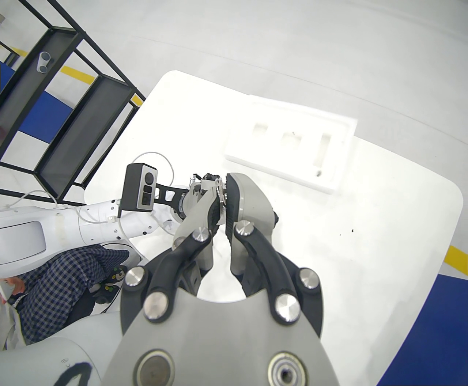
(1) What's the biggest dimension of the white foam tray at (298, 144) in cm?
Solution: 31 cm.
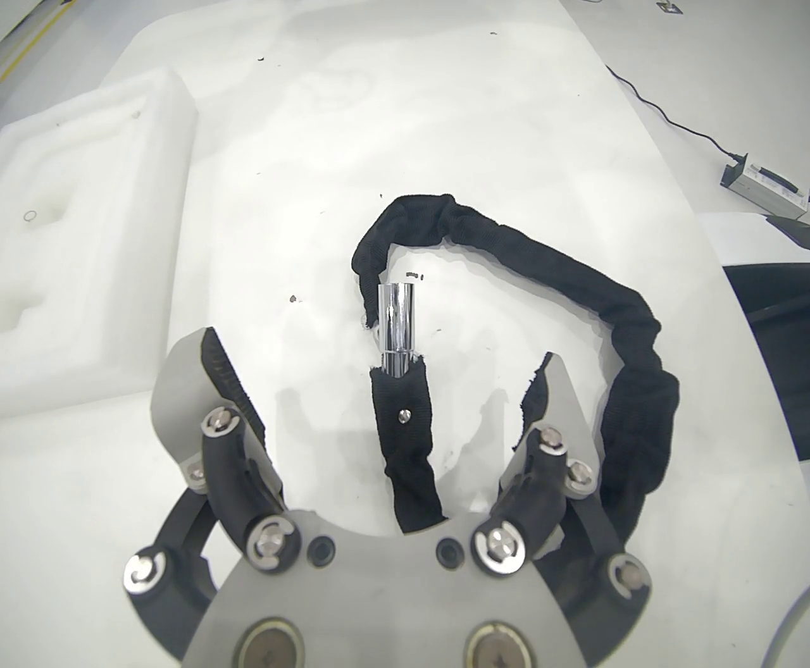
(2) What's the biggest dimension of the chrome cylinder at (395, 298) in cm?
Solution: 5 cm.
